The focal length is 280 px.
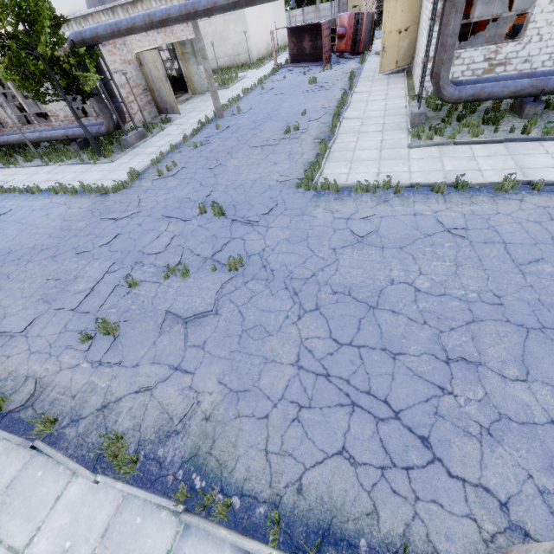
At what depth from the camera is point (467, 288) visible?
557 cm

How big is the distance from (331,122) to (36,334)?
48.3 ft

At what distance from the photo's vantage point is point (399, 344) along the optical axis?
196 inches

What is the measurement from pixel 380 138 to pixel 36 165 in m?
20.1

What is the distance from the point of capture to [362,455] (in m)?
3.88

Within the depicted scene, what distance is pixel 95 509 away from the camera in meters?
3.94

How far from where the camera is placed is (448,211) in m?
7.43

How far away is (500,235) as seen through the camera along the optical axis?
650cm

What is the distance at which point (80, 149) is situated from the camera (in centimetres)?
1812

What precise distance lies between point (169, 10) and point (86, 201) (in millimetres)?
8670

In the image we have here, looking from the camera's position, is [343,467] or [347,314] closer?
[343,467]

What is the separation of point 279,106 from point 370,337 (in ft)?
59.3

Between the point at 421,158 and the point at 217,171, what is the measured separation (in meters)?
8.02

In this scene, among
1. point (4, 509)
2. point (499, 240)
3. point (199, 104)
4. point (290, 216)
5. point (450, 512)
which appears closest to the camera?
point (450, 512)

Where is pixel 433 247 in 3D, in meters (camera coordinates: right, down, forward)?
(3.71, -0.71, 6.57)

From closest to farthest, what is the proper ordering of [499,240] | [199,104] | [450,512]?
[450,512], [499,240], [199,104]

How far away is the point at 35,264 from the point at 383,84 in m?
20.9

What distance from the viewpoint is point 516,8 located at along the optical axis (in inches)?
805

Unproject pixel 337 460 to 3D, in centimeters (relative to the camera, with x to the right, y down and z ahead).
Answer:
(84, 258, 388)

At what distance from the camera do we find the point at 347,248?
7.05m

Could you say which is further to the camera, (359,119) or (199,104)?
(199,104)

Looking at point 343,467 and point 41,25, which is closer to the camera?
point 343,467

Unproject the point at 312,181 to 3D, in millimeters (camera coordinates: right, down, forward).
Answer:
(1252, -3415, 9891)
